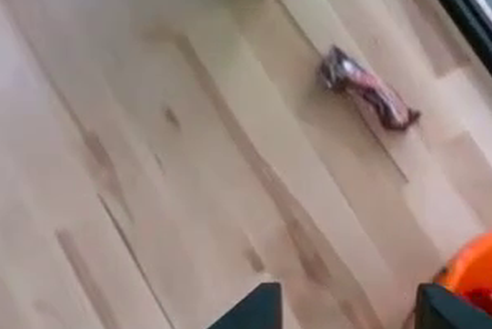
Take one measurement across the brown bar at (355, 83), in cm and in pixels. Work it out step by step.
Real span ≈ 9.7 cm
Edge pixels: (322, 59), (412, 123)
Apparent span = √((412 - 322)² + (123 - 59)²) = 110 px
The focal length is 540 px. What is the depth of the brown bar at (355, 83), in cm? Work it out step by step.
Depth = focal length · real span / apparent span = 540 · 9.7 / 110 = 47.6 cm
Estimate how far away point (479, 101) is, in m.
0.493
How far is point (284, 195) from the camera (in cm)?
45.4
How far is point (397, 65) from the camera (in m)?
0.493
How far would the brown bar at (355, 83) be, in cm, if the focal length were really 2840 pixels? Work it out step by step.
Depth = focal length · real span / apparent span = 2840 · 9.7 / 110 = 250.4 cm
